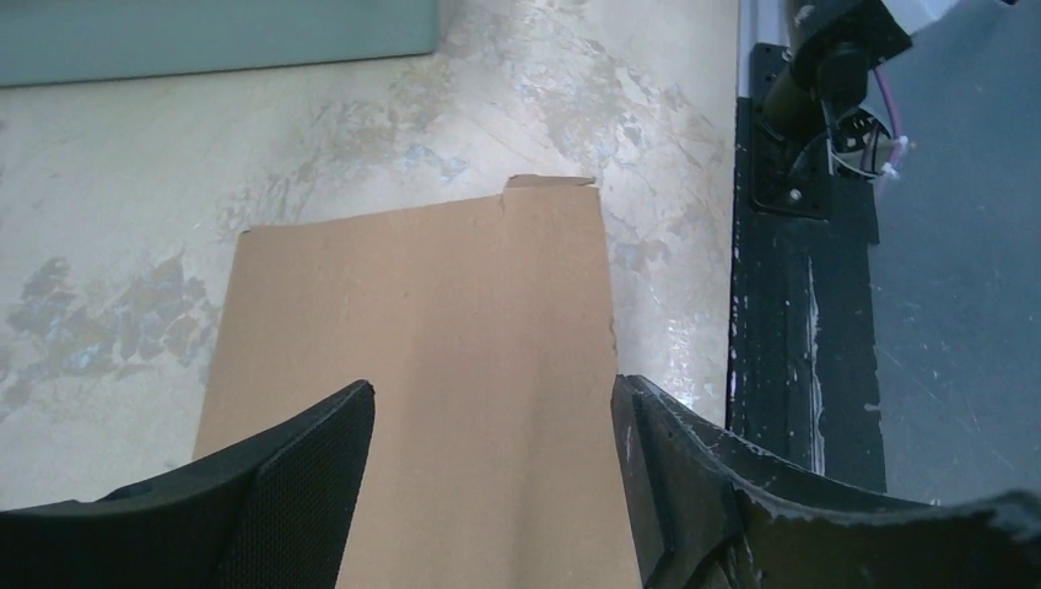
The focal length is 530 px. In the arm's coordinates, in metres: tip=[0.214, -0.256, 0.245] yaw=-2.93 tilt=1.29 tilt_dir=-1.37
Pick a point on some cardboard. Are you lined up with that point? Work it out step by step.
Cardboard: pixel (442, 301)
Where the gripper would land if it went straight down: (502, 481)
Error right in the picture ≈ -0.038 m
Error up in the picture ≈ 0.099 m
Picture right, in the arm's axes = (cos(yaw), sin(yaw)) = (cos(-2.93), sin(-2.93)) = (-0.978, -0.210)
Picture up, in the arm's axes = (-sin(yaw), cos(yaw)) = (0.210, -0.978)
Move = error right × picture right + error up × picture up = -0.038 × (-0.978, -0.210) + 0.099 × (0.210, -0.978) = (0.058, -0.089) m
Target = tip + move = (0.214, -0.256) + (0.058, -0.089) = (0.272, -0.345) m
Length of the move = √(0.058² + (-0.089)²) = 0.106 m
Lined up (within 0.02 m)? 0.106 ≥ 0.02, so no
